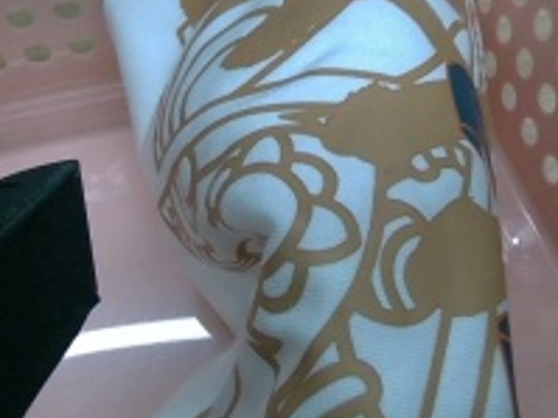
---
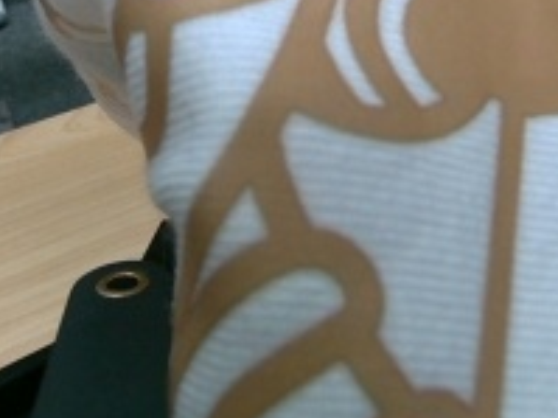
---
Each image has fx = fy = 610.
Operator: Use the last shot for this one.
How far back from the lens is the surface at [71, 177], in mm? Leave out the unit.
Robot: 347
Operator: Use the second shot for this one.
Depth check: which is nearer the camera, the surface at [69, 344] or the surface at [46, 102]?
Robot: surface at [69, 344]
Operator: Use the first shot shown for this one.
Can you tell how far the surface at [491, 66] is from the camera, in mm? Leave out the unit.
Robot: 202
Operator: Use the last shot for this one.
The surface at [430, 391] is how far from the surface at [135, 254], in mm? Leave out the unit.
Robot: 273
